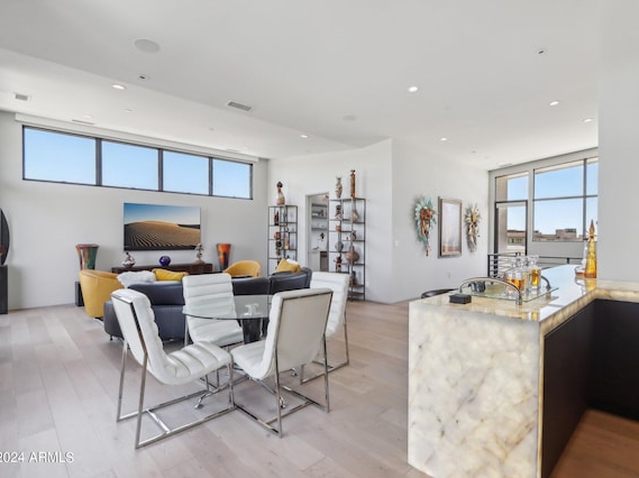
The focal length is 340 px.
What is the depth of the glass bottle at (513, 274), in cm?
198.2
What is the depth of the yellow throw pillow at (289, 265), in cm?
512.9
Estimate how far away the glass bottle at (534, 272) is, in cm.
213.9
